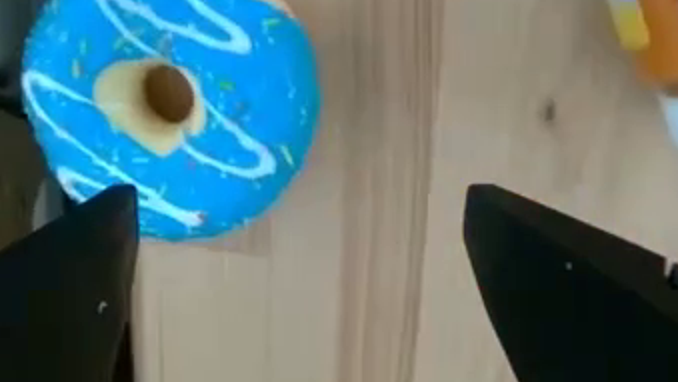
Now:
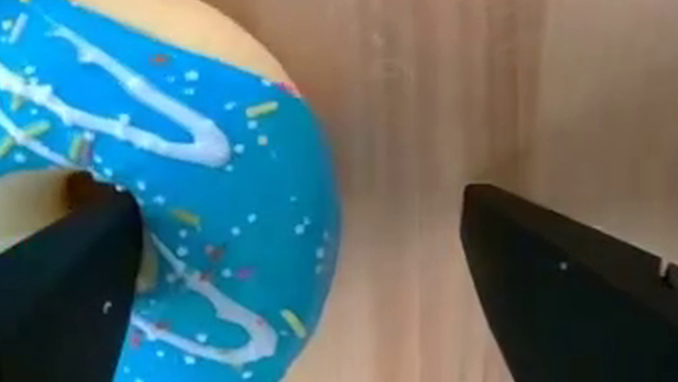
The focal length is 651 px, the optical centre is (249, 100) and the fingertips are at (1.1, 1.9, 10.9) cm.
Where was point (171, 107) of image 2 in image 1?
[218, 18]
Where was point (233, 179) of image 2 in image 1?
[253, 62]
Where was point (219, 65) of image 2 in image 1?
out of view
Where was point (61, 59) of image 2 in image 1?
out of view
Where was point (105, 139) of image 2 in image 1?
[179, 37]
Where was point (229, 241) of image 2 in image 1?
[249, 99]
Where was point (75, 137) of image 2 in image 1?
[162, 36]
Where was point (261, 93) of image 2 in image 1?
[270, 12]
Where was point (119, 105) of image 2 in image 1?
[188, 17]
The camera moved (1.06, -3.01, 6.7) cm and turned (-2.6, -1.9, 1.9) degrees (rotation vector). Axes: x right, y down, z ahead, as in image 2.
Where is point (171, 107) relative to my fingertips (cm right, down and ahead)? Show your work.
Match in image 1: (218, 18)
Lens distortion: small
Corrected for the turn = (218, 18) rotated by (2.6, 1.9, -1.9) degrees = (236, -11)
Disparity in y = -11 - 107 = -118 px
Pixels from centre = -11 - 100 = -111 px
Depth = (focal length × move down - pixels from centre × move ahead) / disparity = (651 × (-3.01) - (-111) × 6.7) / (-118) = (-1959.51 - (-743.7)) / (-118) = -1215.81 / (-118) = 10.3 cm
Right of the camera = (x - centre x) × depth / focal length = (171 - 249) × 10.3 / 651 = -1.2 cm
Down from the camera = (y - centre y) × depth / focal length = (107 - 100) × 10.3 / 651 = 0.1 cm
From the fingertips = (right, down, depth) - fingertips = (-1.2, 0.1, 10.3) - (1.1, 1.9, 10.9) = (-2.3, -1.8, -0.6) cm
Between the fingers? no
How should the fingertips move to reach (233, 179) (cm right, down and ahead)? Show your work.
Match in image 1: (253, 62)
Lens distortion: small
Corrected for the turn = (253, 62) rotated by (2.6, 1.9, -1.9) degrees = (273, 32)
Disparity in y = 32 - 179 = -147 px
Pixels from centre = 32 - 100 = -68 px
Depth = (focal length × move down - pixels from centre × move ahead) / disparity = (651 × (-3.01) - (-68) × 6.7) / (-147) = (-1959.51 - (-455.6)) / (-147) = -1503.91 / (-147) = 10.2 cm
Right of the camera = (x - centre x) × depth / focal length = (233 - 249) × 10.2 / 651 = -0.3 cm
Down from the camera = (y - centre y) × depth / focal length = (179 - 100) × 10.2 / 651 = 1.2 cm
From the fingertips = (right, down, depth) - fingertips = (-0.3, 1.2, 10.2) - (1.1, 1.9, 10.9) = (-1.4, -0.7, -0.7) cm
Between the fingers? yes
